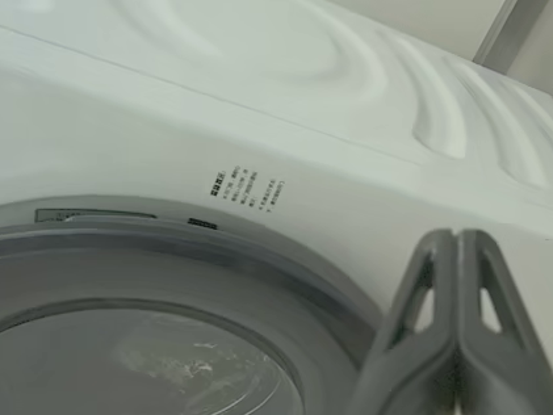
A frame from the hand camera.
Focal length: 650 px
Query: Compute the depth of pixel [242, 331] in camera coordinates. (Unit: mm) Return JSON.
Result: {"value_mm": 539}
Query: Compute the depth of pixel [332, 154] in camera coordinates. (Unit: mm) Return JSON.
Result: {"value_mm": 477}
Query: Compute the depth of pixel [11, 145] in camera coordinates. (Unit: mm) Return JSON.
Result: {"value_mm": 460}
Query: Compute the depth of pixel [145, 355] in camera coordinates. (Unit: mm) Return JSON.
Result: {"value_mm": 599}
